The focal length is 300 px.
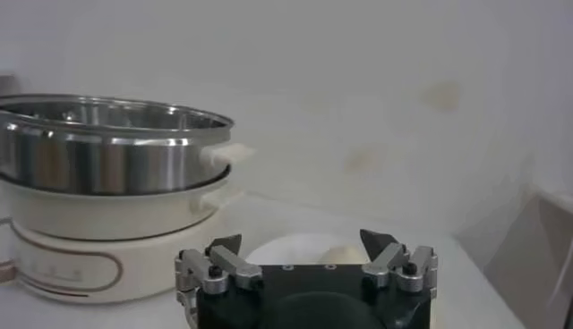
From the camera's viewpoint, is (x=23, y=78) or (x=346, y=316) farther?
(x=23, y=78)

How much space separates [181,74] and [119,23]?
21.1 centimetres

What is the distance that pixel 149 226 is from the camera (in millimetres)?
345

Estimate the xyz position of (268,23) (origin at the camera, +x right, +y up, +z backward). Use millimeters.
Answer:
(-49, 344, -691)

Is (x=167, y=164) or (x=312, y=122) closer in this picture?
(x=167, y=164)

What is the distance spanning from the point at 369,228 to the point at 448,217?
0.607ft

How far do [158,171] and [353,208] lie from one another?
0.513 m

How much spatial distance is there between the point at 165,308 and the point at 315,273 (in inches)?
11.82

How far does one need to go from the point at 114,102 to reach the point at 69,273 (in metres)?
0.322

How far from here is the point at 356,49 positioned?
66.6cm

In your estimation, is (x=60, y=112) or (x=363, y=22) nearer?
(x=60, y=112)

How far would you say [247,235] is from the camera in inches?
23.06

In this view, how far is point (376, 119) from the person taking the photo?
68.5 centimetres

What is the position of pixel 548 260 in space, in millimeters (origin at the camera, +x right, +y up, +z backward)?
(599, -209, -674)

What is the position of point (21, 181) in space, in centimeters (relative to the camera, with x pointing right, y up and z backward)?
(-27.4, -1.2, -29.9)

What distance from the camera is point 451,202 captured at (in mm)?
690

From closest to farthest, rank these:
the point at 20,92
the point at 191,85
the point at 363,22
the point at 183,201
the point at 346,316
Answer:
the point at 346,316
the point at 183,201
the point at 363,22
the point at 191,85
the point at 20,92

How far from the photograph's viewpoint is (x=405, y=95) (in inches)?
26.23

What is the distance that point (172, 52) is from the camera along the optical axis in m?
0.743

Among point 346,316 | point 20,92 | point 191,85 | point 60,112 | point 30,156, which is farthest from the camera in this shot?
point 20,92

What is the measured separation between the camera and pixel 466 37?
24.65 inches

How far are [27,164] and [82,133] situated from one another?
67 millimetres

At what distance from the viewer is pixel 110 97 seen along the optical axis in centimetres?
53.8
